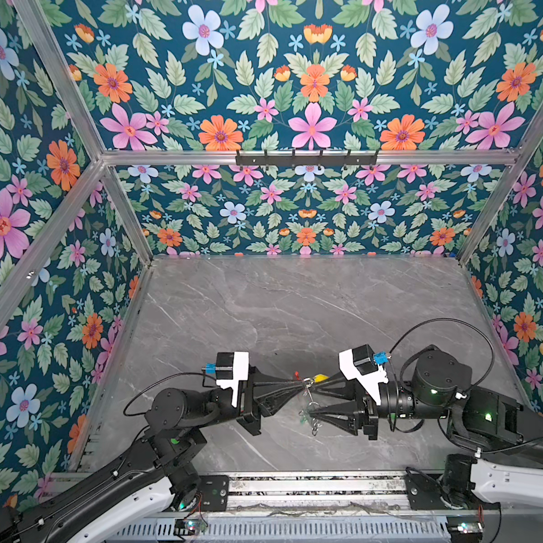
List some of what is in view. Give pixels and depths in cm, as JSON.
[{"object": "black hook rail", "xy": [294, 159], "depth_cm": 94.5}, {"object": "aluminium base rail", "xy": [276, 495], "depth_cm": 76.9}]
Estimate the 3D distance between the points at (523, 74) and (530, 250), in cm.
44.8
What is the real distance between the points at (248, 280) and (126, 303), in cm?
42.7
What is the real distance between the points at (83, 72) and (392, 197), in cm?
90.7
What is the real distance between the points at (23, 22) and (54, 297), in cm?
58.8
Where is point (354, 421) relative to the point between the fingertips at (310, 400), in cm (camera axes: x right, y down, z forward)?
6.5, 2.1, -3.0
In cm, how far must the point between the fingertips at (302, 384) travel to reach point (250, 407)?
8.8
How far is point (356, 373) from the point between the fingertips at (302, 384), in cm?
10.1
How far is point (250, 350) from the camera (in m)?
0.994
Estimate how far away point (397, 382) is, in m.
0.516
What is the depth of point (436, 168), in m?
0.999
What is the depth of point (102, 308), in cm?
101.1
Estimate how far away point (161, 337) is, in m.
1.017
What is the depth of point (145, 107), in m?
0.853
